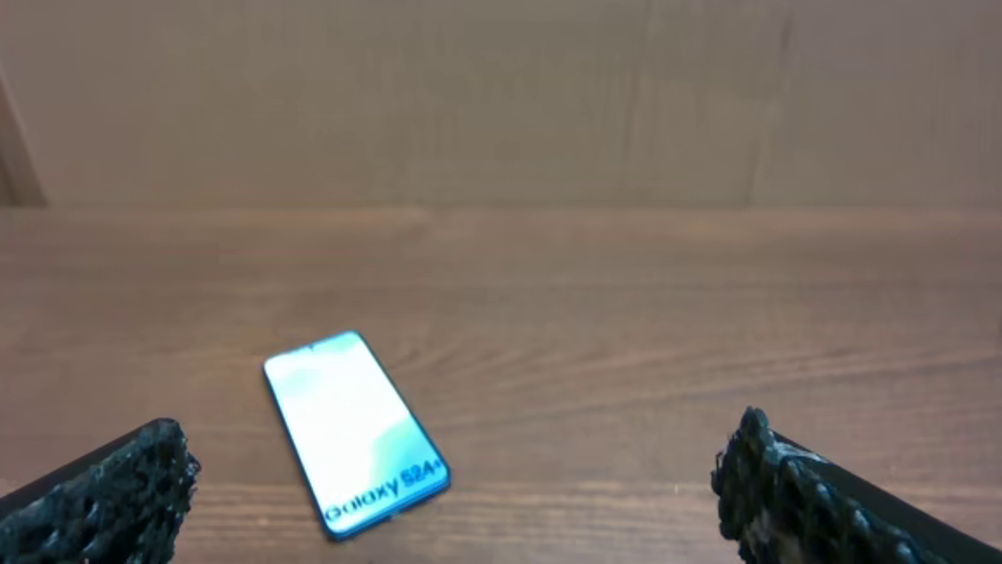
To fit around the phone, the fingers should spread 7.2 cm.
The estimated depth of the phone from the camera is 33.3 cm.
